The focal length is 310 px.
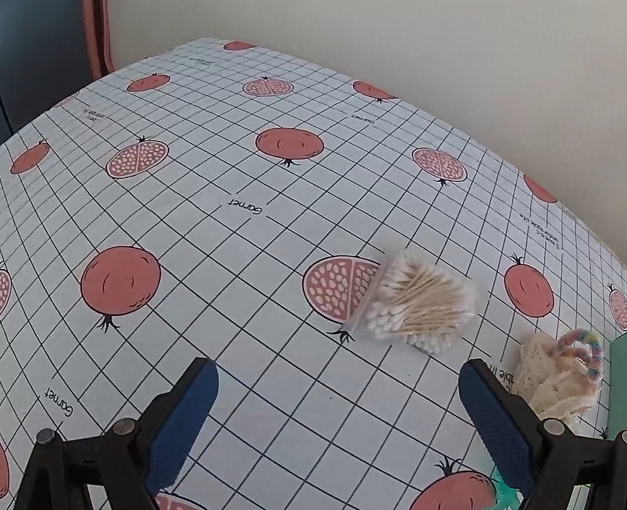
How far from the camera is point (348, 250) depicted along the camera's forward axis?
248 millimetres

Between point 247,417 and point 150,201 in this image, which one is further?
point 150,201

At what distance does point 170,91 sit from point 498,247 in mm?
467

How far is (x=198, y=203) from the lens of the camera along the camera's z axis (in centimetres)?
25.7

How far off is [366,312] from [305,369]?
2.12 inches

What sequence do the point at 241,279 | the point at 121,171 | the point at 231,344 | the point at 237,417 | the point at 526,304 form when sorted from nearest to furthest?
the point at 237,417 → the point at 231,344 → the point at 241,279 → the point at 526,304 → the point at 121,171

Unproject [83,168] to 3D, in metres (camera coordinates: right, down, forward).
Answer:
(-0.257, -0.099, 0.269)

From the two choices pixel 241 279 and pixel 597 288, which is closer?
pixel 241 279

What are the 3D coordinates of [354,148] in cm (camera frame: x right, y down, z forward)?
(4.5, -12.0, 33.2)

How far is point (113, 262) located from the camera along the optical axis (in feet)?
0.698

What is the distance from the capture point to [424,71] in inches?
16.47

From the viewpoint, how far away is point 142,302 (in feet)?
0.652

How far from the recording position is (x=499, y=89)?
364 mm

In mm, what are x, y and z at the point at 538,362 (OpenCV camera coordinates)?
(169, 79, 181)

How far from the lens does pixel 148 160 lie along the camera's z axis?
284mm

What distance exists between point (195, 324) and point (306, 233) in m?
0.112

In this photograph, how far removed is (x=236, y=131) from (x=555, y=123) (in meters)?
0.451

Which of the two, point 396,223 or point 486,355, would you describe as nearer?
point 486,355

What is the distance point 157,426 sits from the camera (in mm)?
66

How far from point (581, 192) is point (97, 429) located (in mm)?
656

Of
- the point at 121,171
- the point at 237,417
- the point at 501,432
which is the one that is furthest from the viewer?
the point at 121,171

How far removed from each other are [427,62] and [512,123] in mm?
164

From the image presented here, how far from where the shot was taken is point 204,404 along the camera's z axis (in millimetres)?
94
